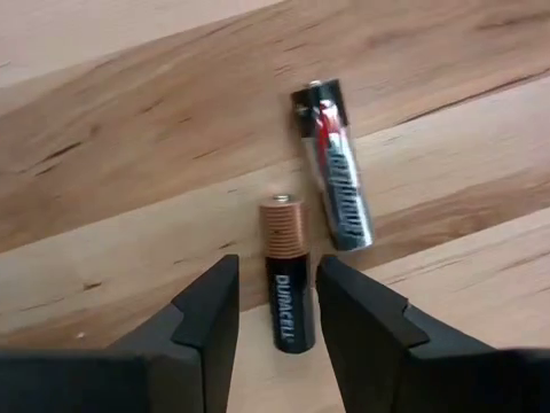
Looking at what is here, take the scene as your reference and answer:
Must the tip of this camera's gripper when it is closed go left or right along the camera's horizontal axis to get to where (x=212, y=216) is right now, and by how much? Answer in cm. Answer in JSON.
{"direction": "left", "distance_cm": 2.2}

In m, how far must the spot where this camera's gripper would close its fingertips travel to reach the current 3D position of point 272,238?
0.011

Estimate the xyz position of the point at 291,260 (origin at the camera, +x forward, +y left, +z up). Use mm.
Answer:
(113, -5, -17)

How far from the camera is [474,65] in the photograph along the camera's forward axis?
0.120m

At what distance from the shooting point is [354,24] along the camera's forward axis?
111mm

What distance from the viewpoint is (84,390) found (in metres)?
0.034

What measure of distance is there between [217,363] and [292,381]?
0.076 m

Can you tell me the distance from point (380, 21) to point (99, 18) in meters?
0.080

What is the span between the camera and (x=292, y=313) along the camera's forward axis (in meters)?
0.117

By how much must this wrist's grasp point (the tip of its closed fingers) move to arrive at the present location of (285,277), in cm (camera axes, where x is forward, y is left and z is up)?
(0.4, -0.1, -0.2)

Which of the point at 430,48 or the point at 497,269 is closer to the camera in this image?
the point at 430,48

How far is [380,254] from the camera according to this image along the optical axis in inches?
5.08

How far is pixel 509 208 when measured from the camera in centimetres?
13.4

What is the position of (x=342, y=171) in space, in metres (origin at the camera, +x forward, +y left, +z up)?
(0.110, -0.019, 0.010)

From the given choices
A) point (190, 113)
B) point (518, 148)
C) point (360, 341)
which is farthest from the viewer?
point (518, 148)

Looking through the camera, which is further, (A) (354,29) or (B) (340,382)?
(A) (354,29)

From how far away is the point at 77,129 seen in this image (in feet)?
0.335

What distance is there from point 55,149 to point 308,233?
80mm

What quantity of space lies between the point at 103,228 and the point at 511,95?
13.6 centimetres

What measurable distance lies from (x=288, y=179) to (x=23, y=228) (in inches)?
3.21

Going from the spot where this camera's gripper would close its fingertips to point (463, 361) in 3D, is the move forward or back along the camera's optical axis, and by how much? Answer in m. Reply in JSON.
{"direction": "back", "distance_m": 0.062}

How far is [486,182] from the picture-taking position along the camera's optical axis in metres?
0.130

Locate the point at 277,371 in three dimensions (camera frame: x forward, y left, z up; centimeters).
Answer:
(13.2, -0.1, -5.9)

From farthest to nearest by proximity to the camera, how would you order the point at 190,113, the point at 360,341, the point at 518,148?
the point at 518,148, the point at 190,113, the point at 360,341

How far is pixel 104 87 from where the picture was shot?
101 millimetres

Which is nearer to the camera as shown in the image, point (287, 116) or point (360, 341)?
point (360, 341)
